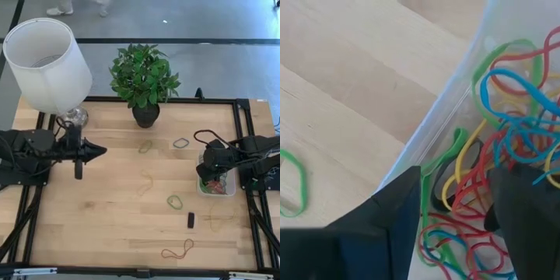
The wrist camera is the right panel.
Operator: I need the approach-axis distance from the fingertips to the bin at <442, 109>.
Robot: 0.100 m.
